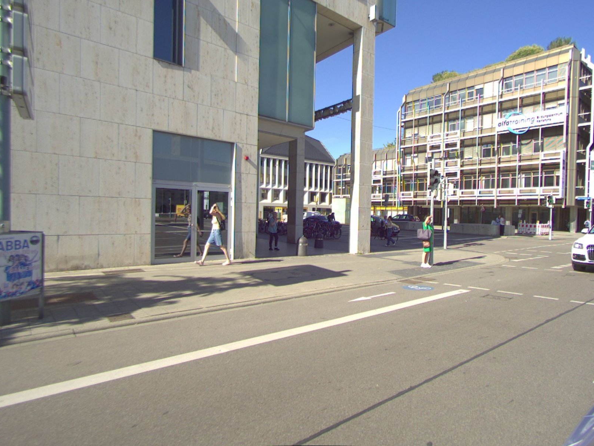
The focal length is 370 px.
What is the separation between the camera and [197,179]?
10978 millimetres

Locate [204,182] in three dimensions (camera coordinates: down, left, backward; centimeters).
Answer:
(-117, 277, -1114)

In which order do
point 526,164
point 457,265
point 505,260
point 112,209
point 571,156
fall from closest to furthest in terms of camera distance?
point 112,209, point 457,265, point 505,260, point 571,156, point 526,164

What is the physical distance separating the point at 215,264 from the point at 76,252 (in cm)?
332

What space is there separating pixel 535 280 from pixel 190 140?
32.8ft

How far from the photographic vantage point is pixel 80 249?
916 cm

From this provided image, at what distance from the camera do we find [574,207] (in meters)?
42.8

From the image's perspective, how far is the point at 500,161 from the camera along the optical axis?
4669 centimetres

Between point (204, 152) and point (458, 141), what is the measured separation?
160 ft

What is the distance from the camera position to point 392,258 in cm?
1331

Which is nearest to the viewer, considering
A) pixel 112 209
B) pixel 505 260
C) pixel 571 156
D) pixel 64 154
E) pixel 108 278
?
pixel 108 278

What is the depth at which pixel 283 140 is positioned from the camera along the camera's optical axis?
47.3ft

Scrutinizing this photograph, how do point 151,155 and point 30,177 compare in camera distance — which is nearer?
point 30,177

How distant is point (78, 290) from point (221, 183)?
5285mm

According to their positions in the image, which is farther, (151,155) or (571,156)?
(571,156)

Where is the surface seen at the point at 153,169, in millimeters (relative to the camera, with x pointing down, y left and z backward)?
(-1413, 3917, -10237)

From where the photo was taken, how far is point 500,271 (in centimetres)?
1075

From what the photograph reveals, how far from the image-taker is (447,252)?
53.2ft

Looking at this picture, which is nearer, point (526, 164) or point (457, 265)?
point (457, 265)

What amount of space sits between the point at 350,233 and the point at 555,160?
39.2 metres

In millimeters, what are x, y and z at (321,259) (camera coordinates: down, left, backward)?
(1176, -830, -12338)

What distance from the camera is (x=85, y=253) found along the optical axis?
30.3 feet

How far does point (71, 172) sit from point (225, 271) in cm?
430
